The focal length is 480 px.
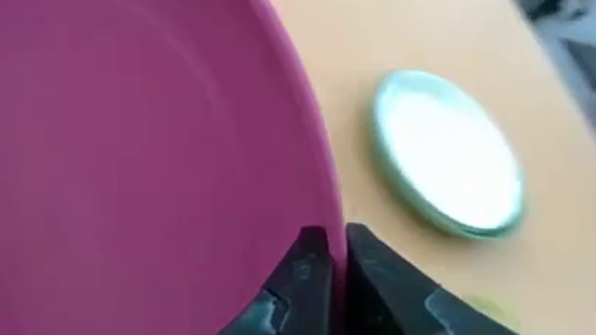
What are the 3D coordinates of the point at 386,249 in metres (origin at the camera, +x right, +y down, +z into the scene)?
(0.017, 0.016, 0.092)

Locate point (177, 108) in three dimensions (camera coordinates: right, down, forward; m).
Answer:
(-0.034, -0.016, 0.135)

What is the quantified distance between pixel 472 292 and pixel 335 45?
0.36 metres

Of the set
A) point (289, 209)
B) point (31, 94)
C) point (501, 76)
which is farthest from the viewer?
point (501, 76)

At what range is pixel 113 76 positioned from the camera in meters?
0.14

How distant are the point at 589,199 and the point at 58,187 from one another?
854 mm

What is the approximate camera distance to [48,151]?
15.3 centimetres

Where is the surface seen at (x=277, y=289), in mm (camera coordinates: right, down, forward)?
(-3, 19, 73)

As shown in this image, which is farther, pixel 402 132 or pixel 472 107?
pixel 472 107

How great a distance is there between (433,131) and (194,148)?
536 mm

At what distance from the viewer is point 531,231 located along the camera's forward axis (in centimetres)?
67.0

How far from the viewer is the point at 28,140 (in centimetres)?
15.4

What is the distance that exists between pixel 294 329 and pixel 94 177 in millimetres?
110

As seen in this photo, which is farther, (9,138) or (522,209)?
(522,209)

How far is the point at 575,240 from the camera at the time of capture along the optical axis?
2.342 feet

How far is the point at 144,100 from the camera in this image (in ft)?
0.45

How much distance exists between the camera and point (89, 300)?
0.508 feet

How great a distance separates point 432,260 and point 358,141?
0.16 metres

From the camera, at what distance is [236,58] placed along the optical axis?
11.9 cm

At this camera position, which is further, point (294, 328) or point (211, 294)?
point (211, 294)

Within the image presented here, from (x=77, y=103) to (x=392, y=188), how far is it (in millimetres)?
460

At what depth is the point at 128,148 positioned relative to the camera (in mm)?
144

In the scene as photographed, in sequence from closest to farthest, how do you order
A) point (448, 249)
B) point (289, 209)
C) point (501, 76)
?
point (289, 209)
point (448, 249)
point (501, 76)
